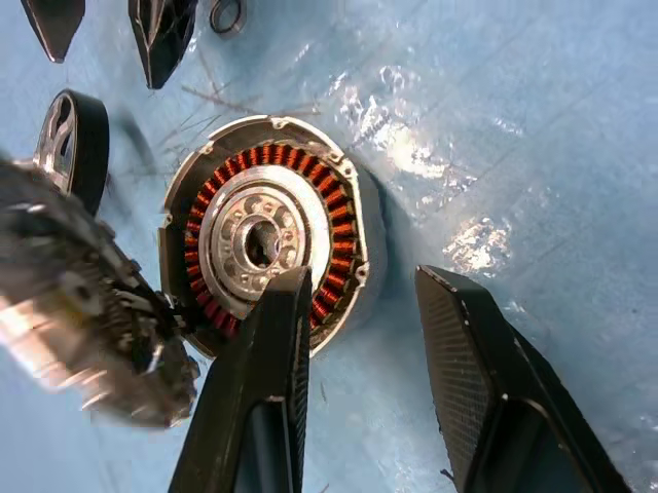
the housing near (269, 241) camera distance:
0.156 m.
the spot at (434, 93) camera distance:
0.148 m.
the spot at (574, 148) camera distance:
0.128 m.
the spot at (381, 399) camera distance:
0.155 m.
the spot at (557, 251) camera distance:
0.128 m.
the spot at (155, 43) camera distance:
0.160 m.
